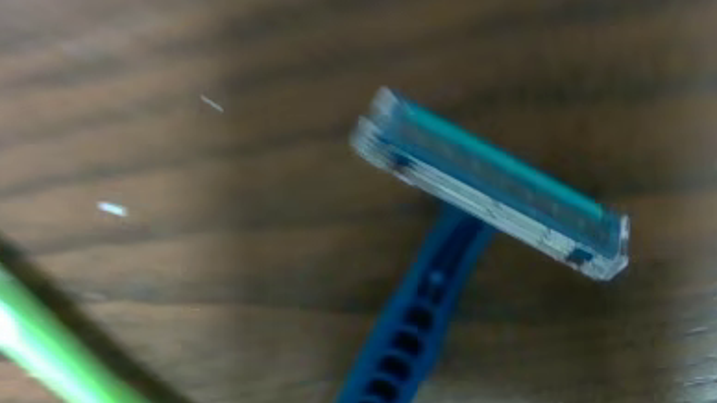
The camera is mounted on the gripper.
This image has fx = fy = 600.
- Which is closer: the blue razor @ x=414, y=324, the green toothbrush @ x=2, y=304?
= blue razor
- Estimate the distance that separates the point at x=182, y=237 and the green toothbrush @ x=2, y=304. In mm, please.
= 41
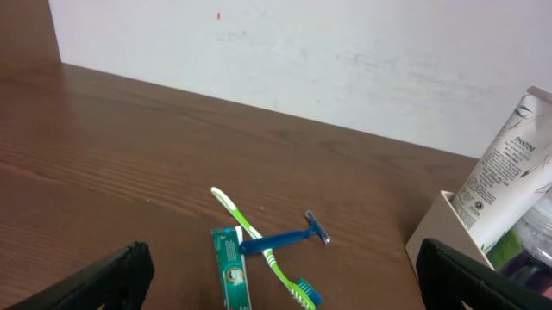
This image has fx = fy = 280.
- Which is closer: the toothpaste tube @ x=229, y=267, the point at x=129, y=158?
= toothpaste tube @ x=229, y=267
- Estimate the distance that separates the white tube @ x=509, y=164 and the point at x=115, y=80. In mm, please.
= 707
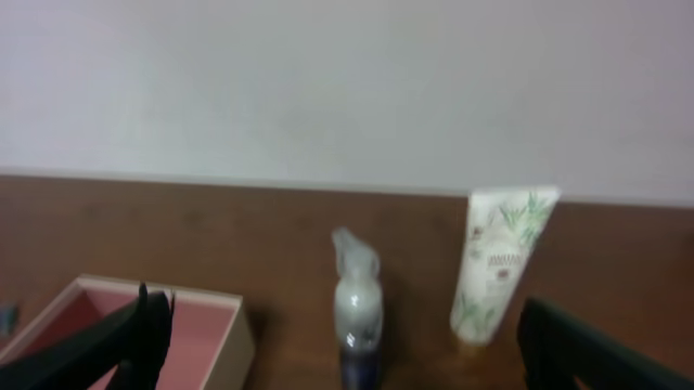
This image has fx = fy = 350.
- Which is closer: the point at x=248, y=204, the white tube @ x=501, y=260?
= white tube @ x=501, y=260
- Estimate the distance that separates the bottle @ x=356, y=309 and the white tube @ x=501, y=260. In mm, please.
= 139
